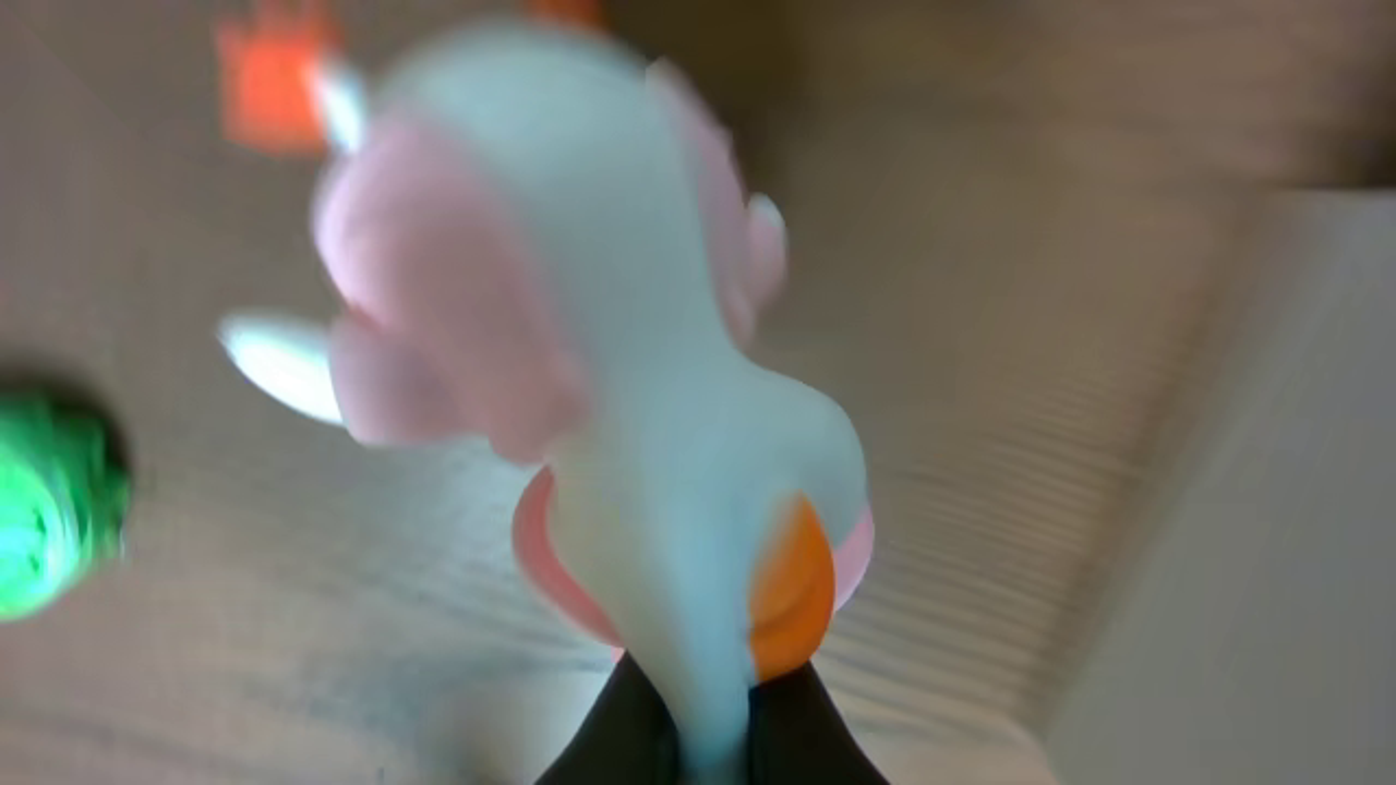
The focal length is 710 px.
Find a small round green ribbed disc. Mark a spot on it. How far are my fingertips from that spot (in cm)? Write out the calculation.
Where the fingertips would meet: at (695, 644), depth ≈ 9.5 cm
Small round green ribbed disc: at (66, 489), depth ≈ 17.9 cm
Ahead = object depth - fingertip depth = 17.9 - 9.5 = 8.4 cm
Right of the fingertips ≈ -16.2 cm
Down from the fingertips ≈ -0.9 cm
Total distance = √(ahead² + right² + down²) = √(8.4² + (-16.2)² + (-0.9)²) = 18.3 cm
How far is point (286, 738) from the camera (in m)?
0.225
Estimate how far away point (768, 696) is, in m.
0.070
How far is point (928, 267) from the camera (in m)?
0.195
